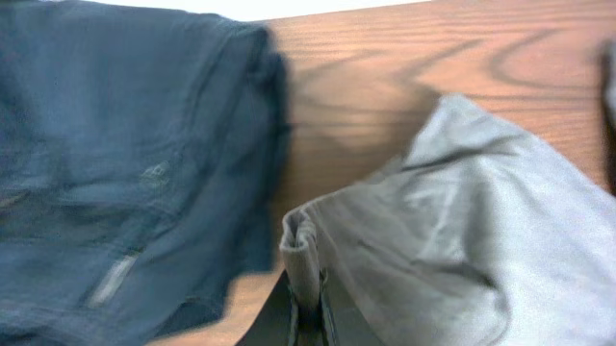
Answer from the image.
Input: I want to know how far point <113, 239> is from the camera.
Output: around 0.198 m
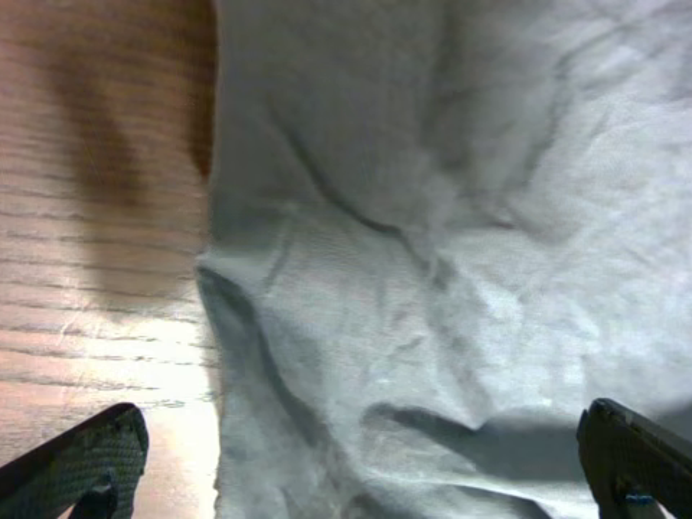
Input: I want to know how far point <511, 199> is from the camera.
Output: around 0.163 m
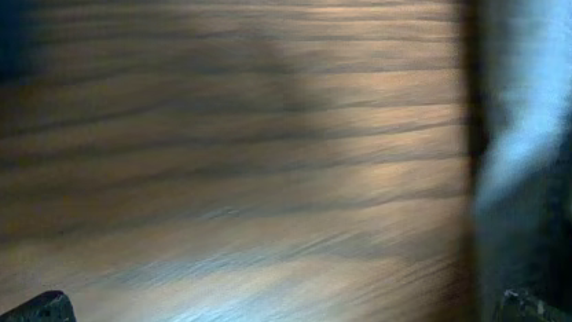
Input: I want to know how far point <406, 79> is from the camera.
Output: around 0.164 m
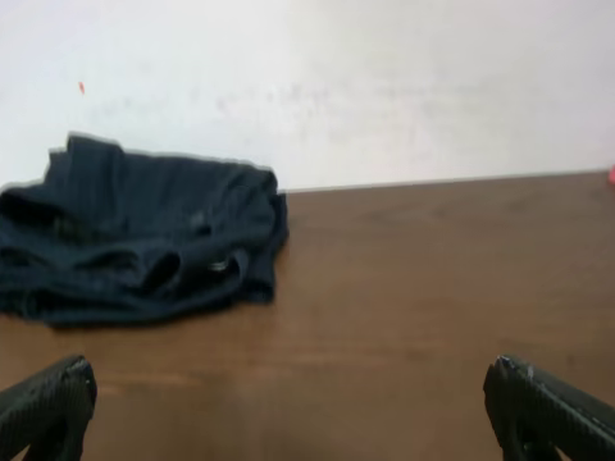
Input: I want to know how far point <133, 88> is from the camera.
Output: around 0.533 m
